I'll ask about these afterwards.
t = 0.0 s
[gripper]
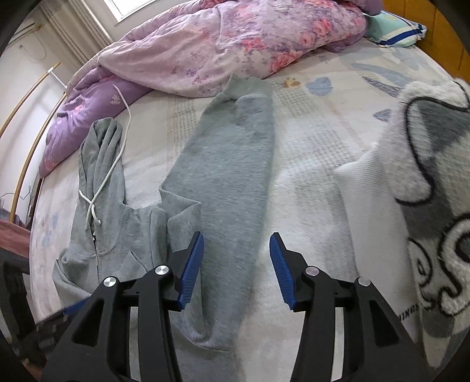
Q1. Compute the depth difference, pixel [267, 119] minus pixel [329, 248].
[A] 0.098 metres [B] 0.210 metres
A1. A

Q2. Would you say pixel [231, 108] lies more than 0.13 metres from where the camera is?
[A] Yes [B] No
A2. A

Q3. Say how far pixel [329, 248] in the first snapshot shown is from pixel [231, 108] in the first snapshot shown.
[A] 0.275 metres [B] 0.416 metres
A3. A

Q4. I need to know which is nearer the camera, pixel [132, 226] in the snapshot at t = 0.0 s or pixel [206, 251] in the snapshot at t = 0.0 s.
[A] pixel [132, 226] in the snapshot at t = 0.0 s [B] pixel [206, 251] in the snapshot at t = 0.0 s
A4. B

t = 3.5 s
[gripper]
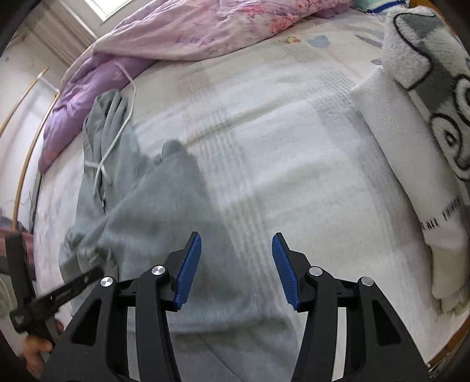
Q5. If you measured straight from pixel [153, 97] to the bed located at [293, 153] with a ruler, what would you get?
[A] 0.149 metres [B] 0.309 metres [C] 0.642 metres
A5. B

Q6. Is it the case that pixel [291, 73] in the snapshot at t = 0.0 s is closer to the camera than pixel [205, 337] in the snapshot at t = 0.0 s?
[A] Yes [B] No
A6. B

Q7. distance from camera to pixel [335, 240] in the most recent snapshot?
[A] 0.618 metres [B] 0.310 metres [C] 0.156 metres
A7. C

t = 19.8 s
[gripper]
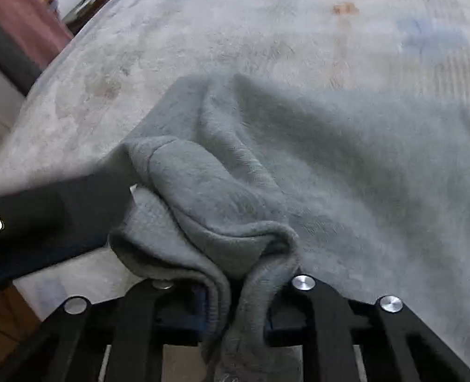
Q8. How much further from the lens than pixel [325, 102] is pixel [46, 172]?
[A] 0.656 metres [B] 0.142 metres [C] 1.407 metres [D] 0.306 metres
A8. B

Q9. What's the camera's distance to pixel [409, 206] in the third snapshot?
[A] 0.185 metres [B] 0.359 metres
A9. A

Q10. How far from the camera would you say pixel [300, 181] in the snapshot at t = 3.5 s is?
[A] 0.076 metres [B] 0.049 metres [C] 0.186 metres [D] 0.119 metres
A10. C

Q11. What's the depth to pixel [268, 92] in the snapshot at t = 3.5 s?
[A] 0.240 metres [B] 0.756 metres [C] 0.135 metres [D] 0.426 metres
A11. A

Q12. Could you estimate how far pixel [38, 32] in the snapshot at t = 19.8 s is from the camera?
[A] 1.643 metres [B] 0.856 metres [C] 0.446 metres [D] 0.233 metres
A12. B

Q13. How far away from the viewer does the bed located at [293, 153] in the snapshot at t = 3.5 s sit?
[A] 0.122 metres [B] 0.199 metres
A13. B

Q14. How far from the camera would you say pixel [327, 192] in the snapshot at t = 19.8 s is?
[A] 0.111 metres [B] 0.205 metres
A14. B

